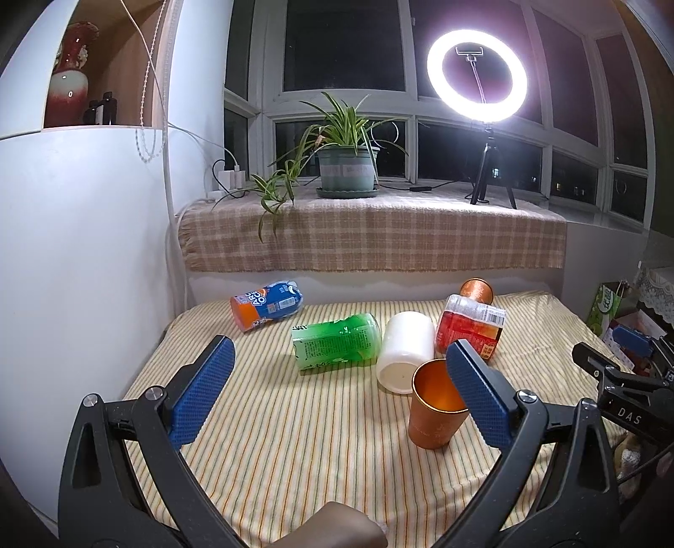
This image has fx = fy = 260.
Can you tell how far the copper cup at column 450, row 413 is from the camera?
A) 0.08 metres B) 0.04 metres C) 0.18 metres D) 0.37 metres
C
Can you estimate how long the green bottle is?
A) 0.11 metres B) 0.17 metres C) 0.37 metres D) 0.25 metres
A
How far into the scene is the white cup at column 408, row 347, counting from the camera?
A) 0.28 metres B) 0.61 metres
A
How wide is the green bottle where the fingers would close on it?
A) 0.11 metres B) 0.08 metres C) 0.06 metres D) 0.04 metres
C
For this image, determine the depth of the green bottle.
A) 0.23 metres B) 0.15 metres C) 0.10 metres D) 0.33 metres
D
